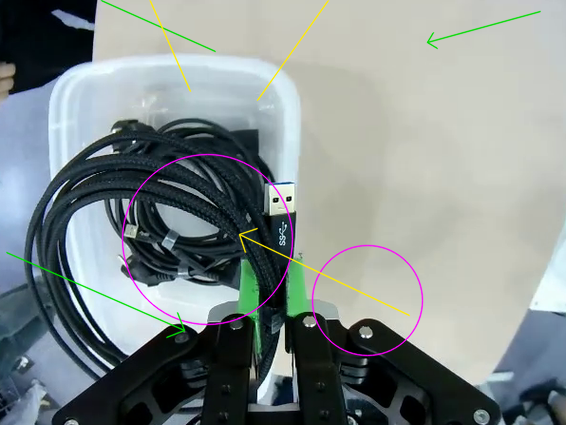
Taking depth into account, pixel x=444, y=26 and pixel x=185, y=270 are 37.5cm apart.
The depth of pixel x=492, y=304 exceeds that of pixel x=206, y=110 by 6.8cm.
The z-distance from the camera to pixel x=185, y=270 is 35.6cm.
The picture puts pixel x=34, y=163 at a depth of 134.9cm.
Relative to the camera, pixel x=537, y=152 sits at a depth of 32.0cm.
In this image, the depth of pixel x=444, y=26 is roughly 28.8cm.
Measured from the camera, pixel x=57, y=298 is 15.4cm away.
